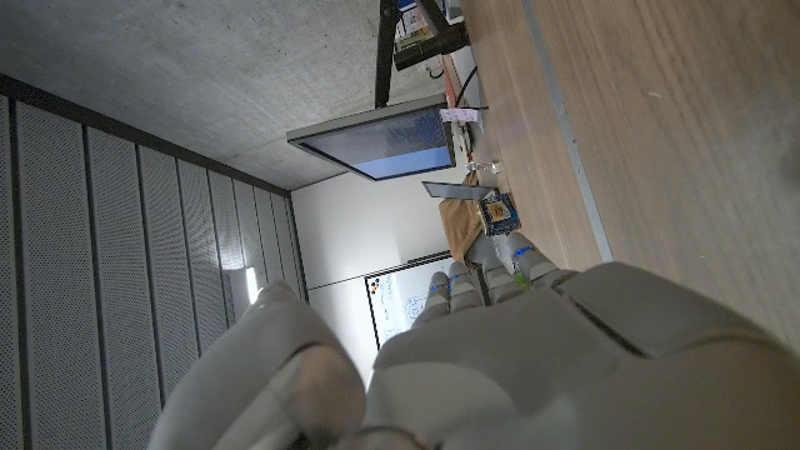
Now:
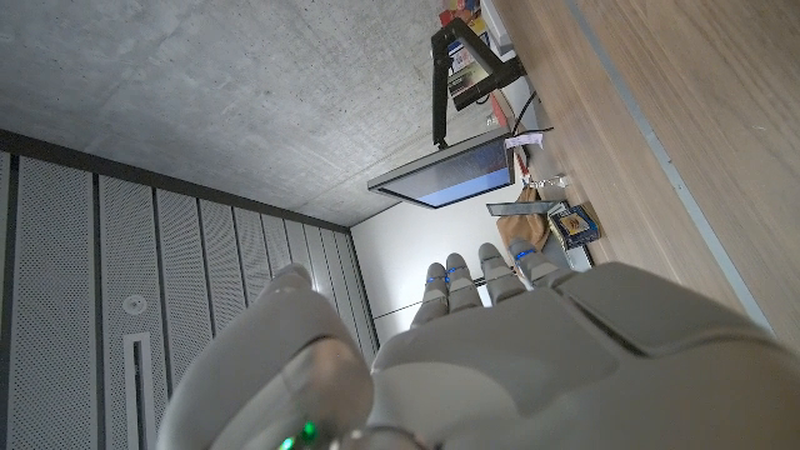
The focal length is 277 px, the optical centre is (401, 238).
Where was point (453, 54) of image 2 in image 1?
[405, 11]
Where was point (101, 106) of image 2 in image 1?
out of view
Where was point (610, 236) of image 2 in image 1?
[523, 224]
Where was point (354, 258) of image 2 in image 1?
[292, 225]
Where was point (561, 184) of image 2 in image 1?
[494, 170]
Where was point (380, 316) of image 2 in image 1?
[316, 288]
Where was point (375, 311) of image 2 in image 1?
[311, 283]
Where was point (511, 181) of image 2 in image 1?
[453, 163]
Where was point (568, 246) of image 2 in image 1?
[489, 233]
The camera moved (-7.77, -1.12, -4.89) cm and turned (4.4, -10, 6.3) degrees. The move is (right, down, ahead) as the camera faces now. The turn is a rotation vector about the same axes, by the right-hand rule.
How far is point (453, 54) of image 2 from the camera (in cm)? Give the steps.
Same point in image 1: (405, 11)
Lens distortion: small, but non-square pixels can throw off triangulation
Depth by eye ≈ 98.8 cm
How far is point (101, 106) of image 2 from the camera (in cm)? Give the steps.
Same point in image 1: out of view, so can't triangulate
Depth by eye ≈ 98.6 cm
